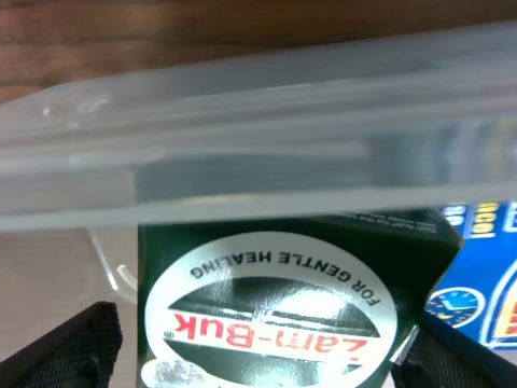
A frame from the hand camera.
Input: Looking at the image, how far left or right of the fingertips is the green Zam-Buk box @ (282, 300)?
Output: 0.9 cm right.
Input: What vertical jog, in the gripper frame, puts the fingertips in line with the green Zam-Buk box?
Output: 2.0 cm up.
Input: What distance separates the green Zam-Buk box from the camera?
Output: 7.3 cm.
